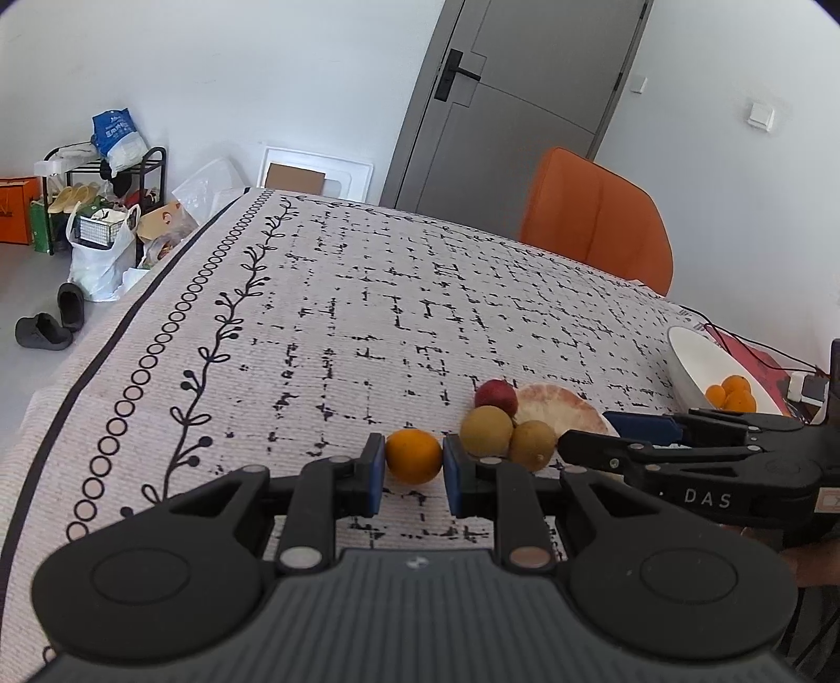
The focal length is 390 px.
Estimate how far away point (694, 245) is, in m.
1.013
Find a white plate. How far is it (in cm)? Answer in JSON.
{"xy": [698, 363], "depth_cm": 35.8}
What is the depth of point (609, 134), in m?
1.435
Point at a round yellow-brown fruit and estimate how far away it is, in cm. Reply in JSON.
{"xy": [485, 432], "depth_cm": 18.2}
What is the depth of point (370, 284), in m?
0.295
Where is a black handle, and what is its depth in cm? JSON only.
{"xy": [453, 60], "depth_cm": 124.5}
